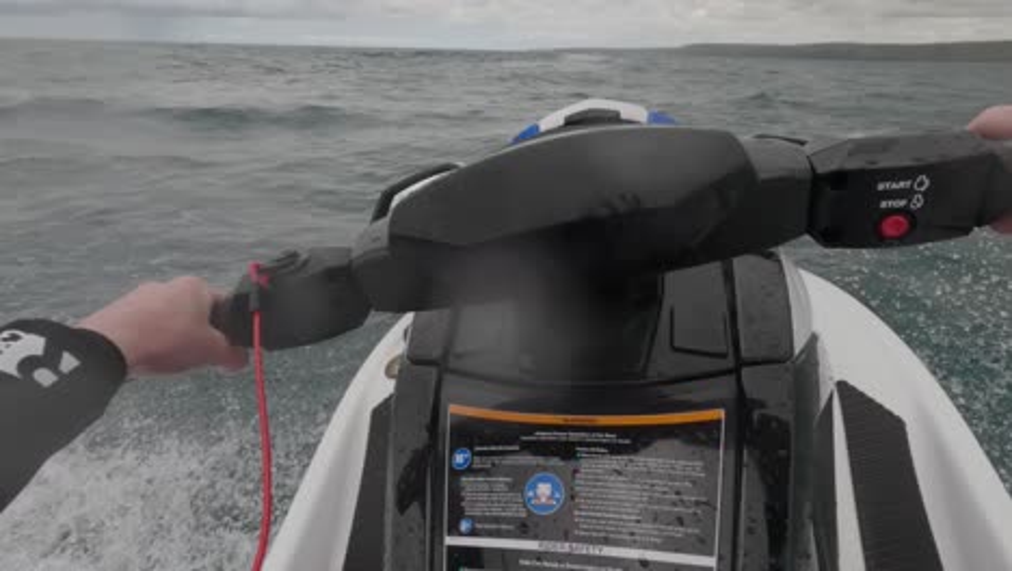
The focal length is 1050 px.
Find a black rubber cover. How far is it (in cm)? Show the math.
Position in the image: (584, 213)
Opposite edges: (355, 256), (809, 174)
Apparent size = sqrt((809 - 355)**2 + (256 - 174)**2) = 461 px
Physical size ~ 34.0 cm
Depth = focal length * physical size / apparent size = 1050 * 34.0 / 461 = 77.4 cm
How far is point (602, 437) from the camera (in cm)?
90.8
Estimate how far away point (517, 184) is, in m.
0.768
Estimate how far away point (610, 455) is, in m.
0.903
